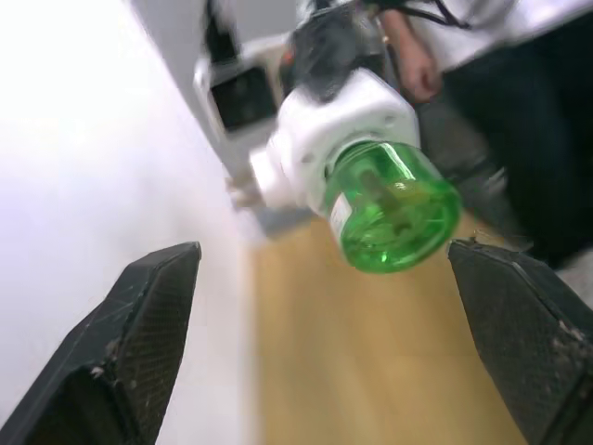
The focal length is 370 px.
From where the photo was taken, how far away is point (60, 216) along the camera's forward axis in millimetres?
205

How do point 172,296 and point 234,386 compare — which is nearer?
point 172,296

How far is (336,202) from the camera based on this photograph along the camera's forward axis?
0.13 m

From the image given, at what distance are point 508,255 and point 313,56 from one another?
0.397 ft

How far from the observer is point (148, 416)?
6.7 centimetres

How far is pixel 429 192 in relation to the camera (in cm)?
12.3

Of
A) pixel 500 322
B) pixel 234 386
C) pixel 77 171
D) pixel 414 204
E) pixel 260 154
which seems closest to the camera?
pixel 500 322

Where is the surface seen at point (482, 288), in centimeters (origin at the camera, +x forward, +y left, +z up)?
(8.5, -4.3, -1.5)

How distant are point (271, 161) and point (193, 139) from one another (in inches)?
16.82

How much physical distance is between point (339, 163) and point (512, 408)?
0.308ft

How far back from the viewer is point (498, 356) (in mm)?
79

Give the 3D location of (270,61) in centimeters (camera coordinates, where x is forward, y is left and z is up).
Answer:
(24.3, 1.8, 10.7)

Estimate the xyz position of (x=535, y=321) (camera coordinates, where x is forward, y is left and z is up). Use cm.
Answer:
(6.7, -4.4, -1.8)

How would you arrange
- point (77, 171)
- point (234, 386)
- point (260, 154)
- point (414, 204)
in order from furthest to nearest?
point (234, 386) → point (77, 171) → point (260, 154) → point (414, 204)

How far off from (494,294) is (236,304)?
1.252ft

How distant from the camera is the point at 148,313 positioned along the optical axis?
6.7cm

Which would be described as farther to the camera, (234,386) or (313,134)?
(234,386)

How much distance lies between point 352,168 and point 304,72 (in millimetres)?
55

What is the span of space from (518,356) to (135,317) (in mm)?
73

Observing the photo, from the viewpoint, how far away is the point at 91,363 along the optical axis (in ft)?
0.18

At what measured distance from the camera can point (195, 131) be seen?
1.913 ft

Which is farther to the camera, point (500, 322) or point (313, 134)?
point (313, 134)

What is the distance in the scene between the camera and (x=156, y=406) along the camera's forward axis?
70mm
